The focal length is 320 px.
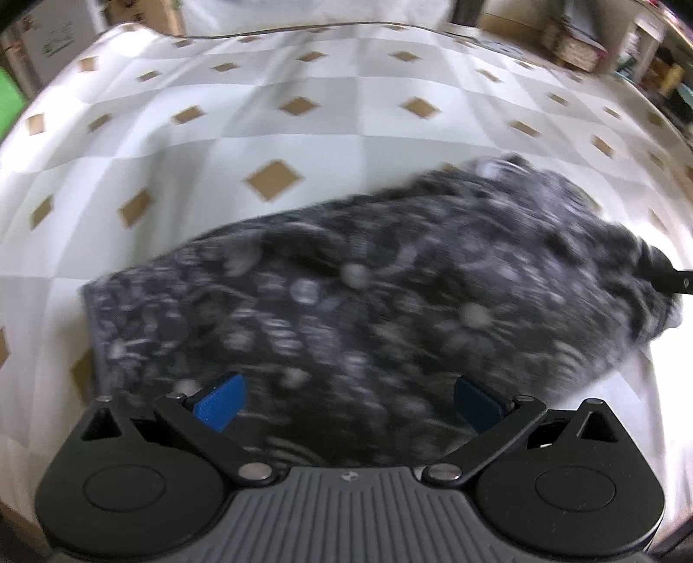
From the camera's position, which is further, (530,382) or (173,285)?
(173,285)

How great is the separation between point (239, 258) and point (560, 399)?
233 millimetres

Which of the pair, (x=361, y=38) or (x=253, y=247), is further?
(x=361, y=38)

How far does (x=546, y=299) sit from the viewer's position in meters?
0.190

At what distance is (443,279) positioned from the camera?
20.3 cm

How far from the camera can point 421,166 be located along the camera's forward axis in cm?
29.8

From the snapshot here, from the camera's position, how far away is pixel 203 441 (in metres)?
0.070

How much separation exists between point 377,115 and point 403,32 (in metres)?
0.384

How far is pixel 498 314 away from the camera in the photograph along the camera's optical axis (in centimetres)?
18.8

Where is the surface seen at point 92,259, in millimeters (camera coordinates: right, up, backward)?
(-270, 47, -261)

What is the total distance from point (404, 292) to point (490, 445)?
0.471 ft

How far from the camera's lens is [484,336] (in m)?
0.183

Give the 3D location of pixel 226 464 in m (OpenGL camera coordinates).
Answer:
(-0.027, -0.036, -0.063)

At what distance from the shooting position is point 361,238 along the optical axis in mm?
200

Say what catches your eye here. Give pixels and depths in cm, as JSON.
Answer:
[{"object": "dark grey fleece garment", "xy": [367, 280], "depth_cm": 20.8}]

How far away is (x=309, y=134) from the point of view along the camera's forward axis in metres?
0.336

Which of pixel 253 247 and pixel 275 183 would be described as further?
pixel 275 183

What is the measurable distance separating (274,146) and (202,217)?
11.1cm
